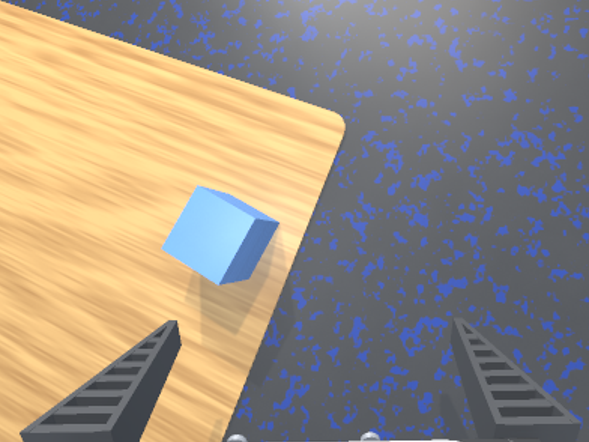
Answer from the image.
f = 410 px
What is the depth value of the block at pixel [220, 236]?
200 millimeters.
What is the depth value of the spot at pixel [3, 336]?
275 millimeters.
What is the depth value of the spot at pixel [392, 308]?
209 millimeters.
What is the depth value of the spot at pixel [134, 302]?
251 millimeters.
